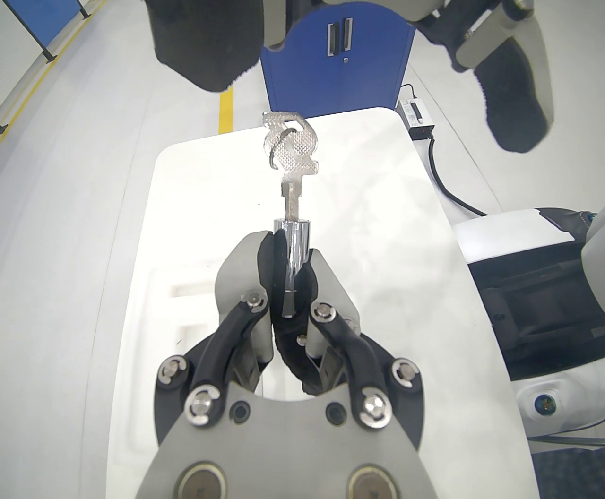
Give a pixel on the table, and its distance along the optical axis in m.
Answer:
[378,198], 0.435 m

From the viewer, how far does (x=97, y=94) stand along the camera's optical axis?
1891 millimetres

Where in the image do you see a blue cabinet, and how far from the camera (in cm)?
(368, 71), 93.4 cm

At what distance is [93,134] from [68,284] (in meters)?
1.236

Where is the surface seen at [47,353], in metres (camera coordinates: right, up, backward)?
(-1.200, -0.492, -1.019)

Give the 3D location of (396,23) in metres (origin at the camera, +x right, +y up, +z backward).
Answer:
(0.402, 0.866, -0.785)

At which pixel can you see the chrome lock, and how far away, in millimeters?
(293, 235), 106 millimeters

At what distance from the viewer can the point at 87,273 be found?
3.804ft

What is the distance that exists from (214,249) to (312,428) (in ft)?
1.348

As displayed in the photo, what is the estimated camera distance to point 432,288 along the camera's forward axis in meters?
0.354

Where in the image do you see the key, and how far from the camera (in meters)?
[291, 145], 0.100 meters

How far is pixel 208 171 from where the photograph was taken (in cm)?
52.1

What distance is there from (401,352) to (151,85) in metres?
2.513

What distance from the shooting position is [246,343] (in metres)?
0.079

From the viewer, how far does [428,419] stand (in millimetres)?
284

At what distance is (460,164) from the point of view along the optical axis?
1.158m

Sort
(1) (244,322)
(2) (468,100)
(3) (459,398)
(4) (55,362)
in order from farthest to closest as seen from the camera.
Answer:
(2) (468,100) → (4) (55,362) → (3) (459,398) → (1) (244,322)

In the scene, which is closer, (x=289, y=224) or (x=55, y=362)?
(x=289, y=224)

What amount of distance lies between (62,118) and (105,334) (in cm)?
212.5

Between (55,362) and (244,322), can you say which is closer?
(244,322)

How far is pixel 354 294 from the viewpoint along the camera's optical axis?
367 mm
